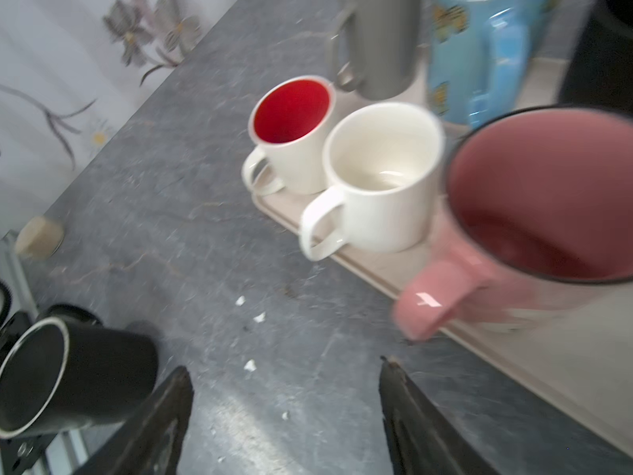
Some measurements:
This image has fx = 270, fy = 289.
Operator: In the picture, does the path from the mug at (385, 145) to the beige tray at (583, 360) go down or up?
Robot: down
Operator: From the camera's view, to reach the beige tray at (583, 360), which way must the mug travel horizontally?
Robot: right
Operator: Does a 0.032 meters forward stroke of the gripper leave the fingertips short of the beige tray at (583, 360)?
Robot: yes
